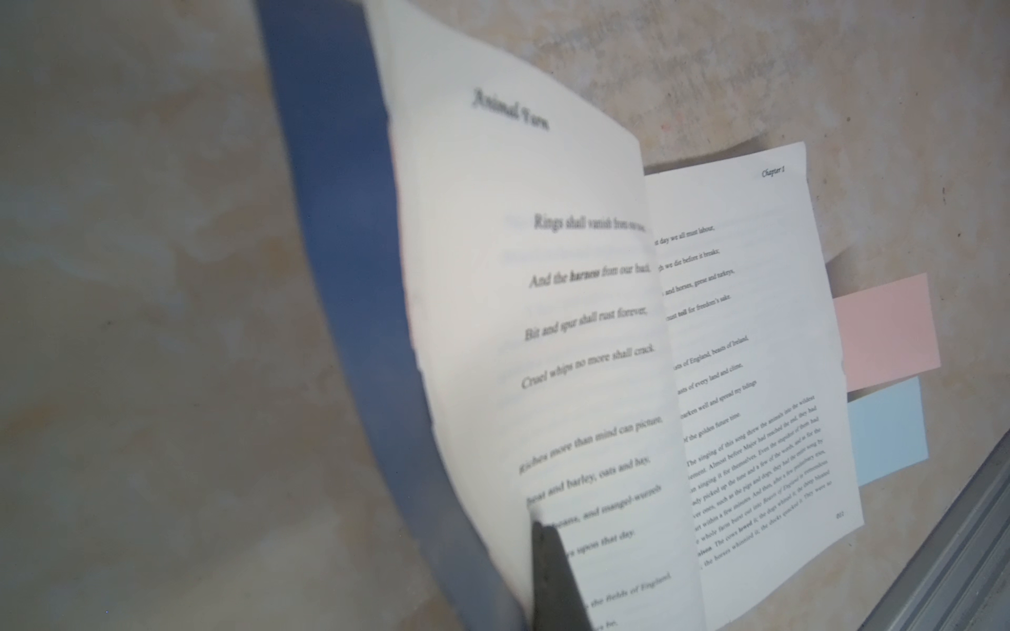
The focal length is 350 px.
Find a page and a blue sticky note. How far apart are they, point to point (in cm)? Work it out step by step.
Page: pixel (752, 327), depth ~ 17.7 cm
Blue sticky note: pixel (885, 415), depth ~ 22.2 cm
Difference in the image plane ~ 12.7 cm
Depth difference = 22.2 - 17.7 = 4.5 cm
Total distance = sqrt(difference in the image plane**2 + depth difference**2) = sqrt(12.7**2 + 4.5**2) = 13.5 cm
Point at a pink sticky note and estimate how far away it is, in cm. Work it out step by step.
Location: (885, 316)
Edges: (875, 287), (899, 378)
Span in pixels = sqrt((899 - 875)**2 + (378 - 287)**2) = 94 px
True span ~ 5.9 cm
Distance from the camera = focal length * true span / span in pixels = 350 * 5.9 / 94 = 22.0 cm
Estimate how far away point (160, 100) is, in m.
0.108
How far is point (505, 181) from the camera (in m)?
0.081
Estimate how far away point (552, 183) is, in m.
0.098
